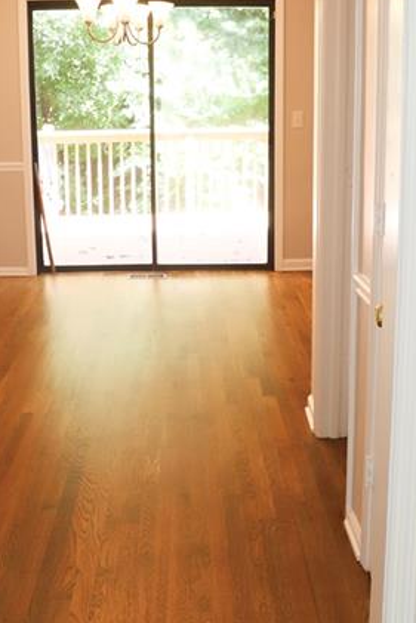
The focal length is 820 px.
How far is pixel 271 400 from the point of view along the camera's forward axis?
3.97 m

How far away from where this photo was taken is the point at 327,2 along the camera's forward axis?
3130 mm

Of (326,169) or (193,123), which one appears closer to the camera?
(326,169)

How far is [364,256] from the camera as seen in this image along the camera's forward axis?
262 centimetres

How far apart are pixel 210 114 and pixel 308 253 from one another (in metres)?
1.35

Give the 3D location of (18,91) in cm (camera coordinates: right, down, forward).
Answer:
(-145, -168, 613)

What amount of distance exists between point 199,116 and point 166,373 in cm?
277

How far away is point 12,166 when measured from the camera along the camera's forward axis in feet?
20.6

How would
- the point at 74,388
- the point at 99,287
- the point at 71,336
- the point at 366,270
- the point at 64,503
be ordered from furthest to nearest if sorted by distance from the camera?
the point at 99,287, the point at 71,336, the point at 74,388, the point at 64,503, the point at 366,270

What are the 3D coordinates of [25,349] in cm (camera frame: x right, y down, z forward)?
(-104, 22, 475)

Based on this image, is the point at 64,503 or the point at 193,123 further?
the point at 193,123

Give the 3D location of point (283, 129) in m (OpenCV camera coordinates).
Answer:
(0.58, -1.39, 6.16)

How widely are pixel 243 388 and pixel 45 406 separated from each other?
97cm

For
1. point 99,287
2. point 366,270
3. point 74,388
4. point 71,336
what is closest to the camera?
point 366,270

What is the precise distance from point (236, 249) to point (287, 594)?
4.44m

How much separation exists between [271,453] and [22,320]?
2434 mm

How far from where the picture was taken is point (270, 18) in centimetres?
605

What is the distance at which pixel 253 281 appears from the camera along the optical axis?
618cm

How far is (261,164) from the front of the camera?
21.7 feet

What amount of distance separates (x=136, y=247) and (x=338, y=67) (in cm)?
375

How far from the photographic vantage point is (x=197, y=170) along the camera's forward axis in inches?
261

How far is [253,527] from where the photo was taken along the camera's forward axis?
2.89 m
